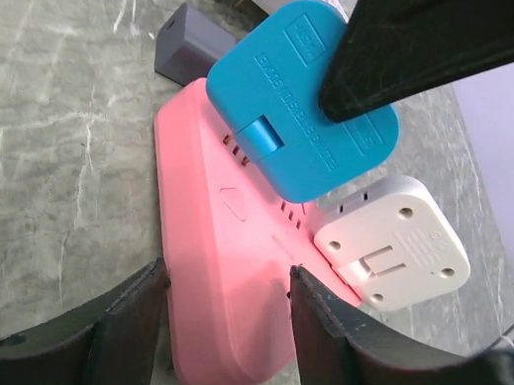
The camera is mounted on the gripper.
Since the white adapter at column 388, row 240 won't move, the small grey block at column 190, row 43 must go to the right in the image to meet it.
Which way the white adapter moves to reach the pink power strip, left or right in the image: left.
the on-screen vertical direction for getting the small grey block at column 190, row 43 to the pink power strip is down
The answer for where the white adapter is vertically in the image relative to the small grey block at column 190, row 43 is down.
